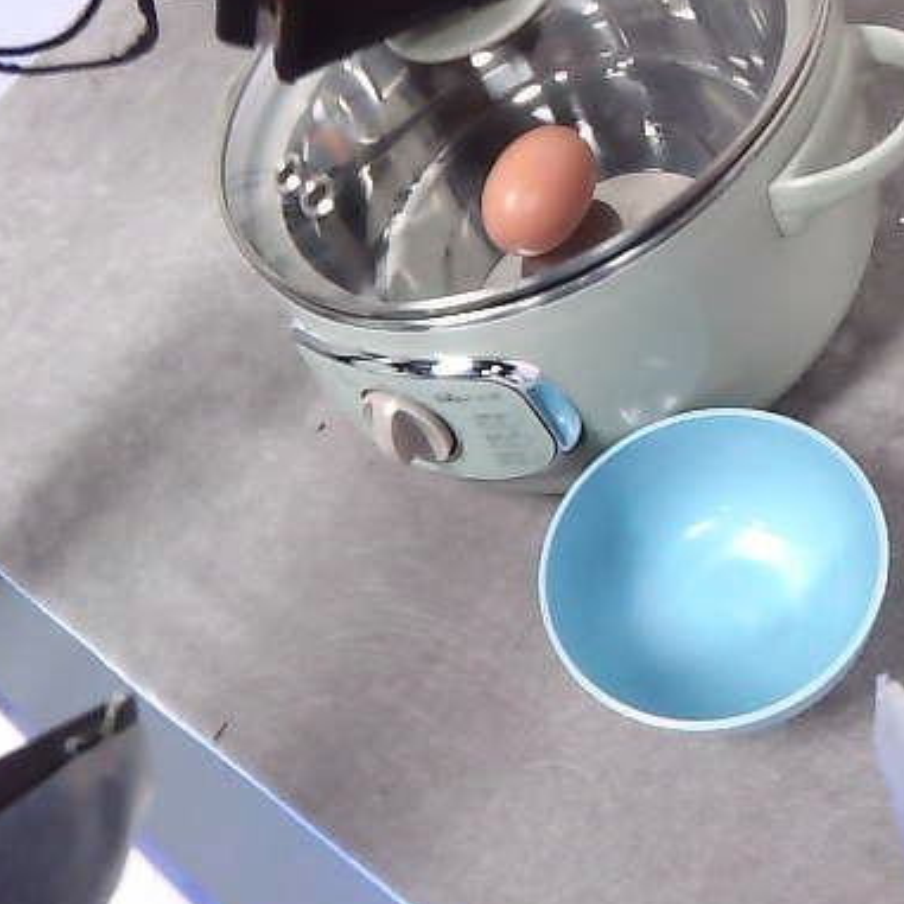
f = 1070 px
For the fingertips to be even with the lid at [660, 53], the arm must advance 370 mm.
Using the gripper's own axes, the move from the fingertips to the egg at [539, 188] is 7 mm to the right, 40 mm up and 336 mm forward.
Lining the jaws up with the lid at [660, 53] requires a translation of 58 mm to the right and 91 mm up.
